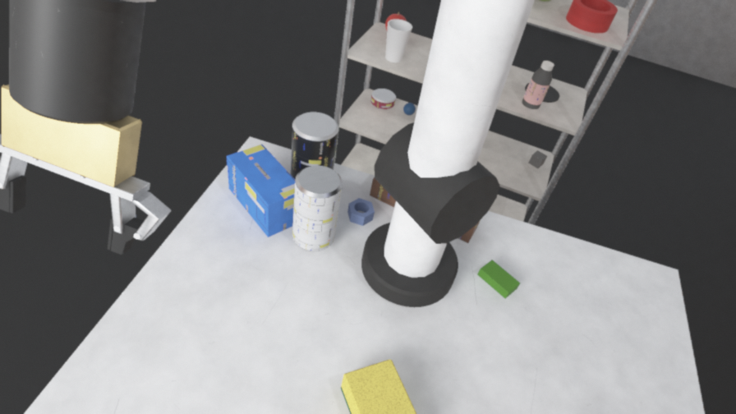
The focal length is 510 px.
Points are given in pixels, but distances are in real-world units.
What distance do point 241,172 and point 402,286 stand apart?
11.67 inches

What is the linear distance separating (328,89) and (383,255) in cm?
212.0

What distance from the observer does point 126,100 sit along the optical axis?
32.6 centimetres

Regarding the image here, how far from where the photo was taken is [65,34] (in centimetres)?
28.0

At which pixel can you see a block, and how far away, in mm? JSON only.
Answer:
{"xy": [499, 278], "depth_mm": 768}

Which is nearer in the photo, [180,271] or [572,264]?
[180,271]

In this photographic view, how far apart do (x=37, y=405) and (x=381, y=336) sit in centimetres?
40.8

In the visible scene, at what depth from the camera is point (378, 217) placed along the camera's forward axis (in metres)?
0.84

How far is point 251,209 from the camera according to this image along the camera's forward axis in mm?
790

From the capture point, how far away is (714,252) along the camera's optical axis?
2.26 m

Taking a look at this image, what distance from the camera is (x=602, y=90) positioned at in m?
1.26

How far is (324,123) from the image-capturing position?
82.1cm

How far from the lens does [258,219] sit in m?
0.79

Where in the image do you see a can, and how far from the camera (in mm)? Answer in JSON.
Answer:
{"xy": [313, 141], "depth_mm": 795}

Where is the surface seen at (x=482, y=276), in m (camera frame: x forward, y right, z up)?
(0.780, 0.176, -0.106)

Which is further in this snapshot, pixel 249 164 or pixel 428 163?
pixel 249 164

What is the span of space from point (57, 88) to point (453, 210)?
418 millimetres

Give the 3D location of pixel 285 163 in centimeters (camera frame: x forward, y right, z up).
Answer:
(90.6, -14.7, 7.8)

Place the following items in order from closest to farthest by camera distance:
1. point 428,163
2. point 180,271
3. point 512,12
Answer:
point 512,12 → point 428,163 → point 180,271

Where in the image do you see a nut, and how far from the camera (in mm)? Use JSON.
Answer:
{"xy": [361, 207], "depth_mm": 843}
